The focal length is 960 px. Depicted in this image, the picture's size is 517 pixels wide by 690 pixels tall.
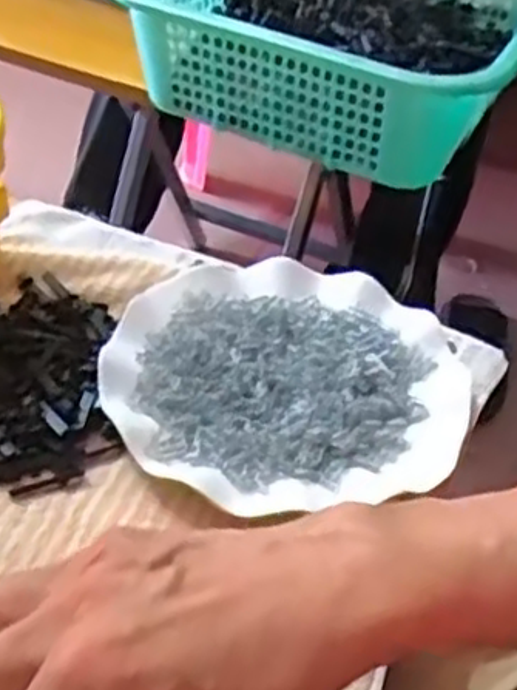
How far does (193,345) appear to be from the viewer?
19.45 inches

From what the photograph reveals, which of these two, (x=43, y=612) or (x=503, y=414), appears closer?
(x=43, y=612)

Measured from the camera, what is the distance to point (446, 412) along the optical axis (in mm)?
485

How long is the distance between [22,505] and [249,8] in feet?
1.646

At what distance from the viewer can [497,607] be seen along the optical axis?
12.26 inches

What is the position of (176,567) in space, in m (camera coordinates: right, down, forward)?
(-0.026, 0.070, 0.300)

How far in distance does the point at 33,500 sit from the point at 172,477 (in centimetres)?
6.5

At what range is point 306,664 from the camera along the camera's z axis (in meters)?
0.287

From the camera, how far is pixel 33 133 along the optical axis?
1.269 metres

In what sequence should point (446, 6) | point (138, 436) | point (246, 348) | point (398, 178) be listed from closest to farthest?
point (138, 436) → point (246, 348) → point (398, 178) → point (446, 6)

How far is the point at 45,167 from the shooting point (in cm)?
129.9

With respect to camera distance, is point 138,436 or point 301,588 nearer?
point 301,588

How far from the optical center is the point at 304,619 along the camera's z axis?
0.953 feet

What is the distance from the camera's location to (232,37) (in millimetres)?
648

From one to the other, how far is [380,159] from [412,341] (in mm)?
195

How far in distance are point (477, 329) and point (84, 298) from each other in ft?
2.761

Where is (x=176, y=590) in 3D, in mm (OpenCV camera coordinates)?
(-25, 75, 291)

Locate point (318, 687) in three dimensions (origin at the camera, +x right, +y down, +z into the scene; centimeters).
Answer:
(1.9, 10.5, 28.9)

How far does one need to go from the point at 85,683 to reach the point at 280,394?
234mm

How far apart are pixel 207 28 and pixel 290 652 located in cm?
47.8

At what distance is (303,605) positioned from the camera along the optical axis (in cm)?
29.2

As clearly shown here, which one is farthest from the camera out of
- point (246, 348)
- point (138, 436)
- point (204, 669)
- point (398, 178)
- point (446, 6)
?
point (446, 6)

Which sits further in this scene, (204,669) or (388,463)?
(388,463)
